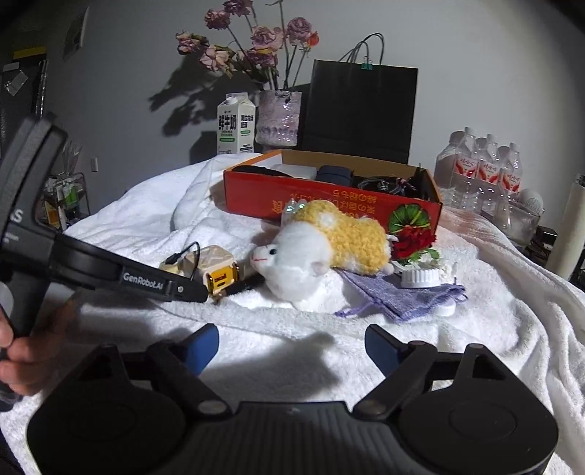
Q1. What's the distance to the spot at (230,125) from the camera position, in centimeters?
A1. 59.4

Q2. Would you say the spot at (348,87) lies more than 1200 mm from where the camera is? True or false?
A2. False

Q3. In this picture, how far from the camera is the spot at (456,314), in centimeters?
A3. 20.6

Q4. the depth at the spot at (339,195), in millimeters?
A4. 348

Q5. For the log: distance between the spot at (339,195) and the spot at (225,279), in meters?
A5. 0.192

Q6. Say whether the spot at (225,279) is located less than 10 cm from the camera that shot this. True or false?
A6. False

